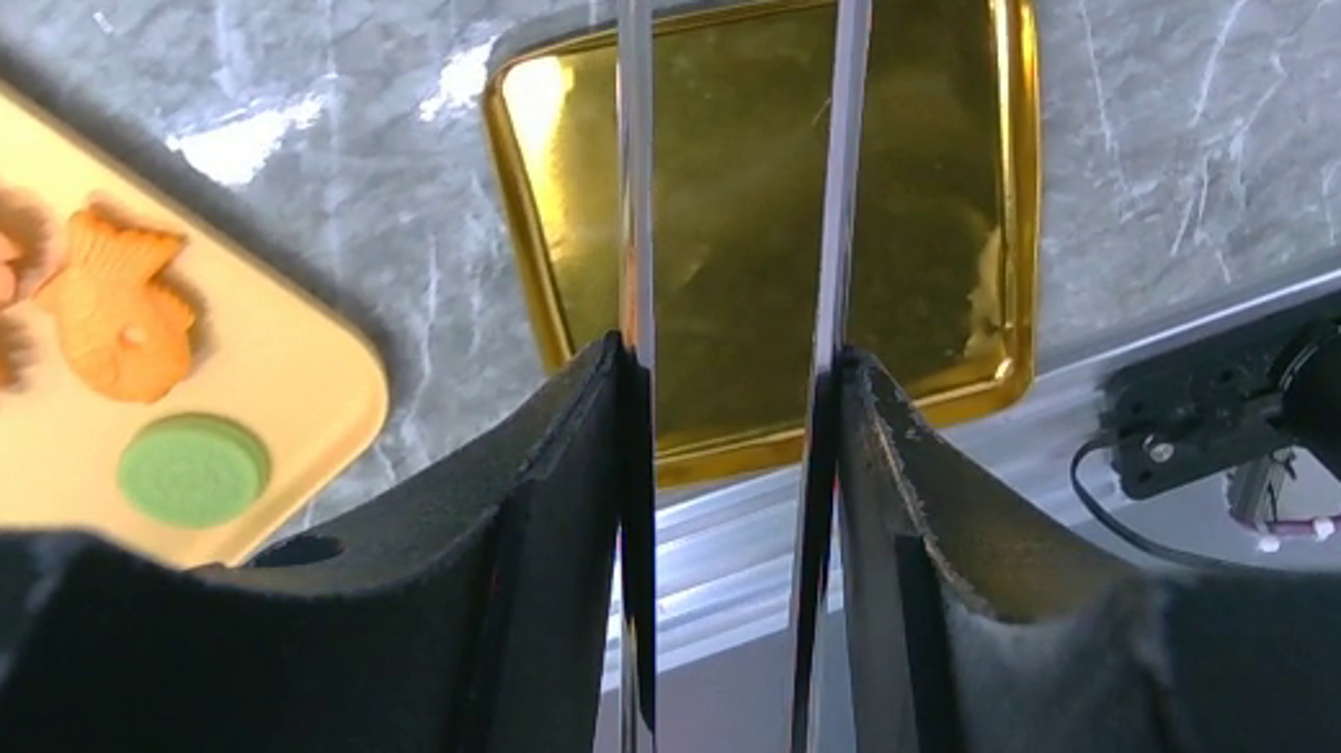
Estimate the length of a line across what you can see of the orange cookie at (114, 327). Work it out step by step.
True span ~ 5.3 cm
Edges: (95, 391), (144, 230)
Apparent span = sqrt((144 - 95)**2 + (391 - 230)**2) = 168 px
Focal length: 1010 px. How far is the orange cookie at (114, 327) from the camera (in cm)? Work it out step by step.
Depth = focal length * true span / apparent span = 1010 * 5.3 / 168 = 31.9 cm
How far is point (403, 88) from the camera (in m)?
0.306
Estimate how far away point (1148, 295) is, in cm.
40.3
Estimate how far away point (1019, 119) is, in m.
0.346
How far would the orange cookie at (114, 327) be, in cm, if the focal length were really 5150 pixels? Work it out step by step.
Depth = focal length * true span / apparent span = 5150 * 5.3 / 168 = 162.5 cm
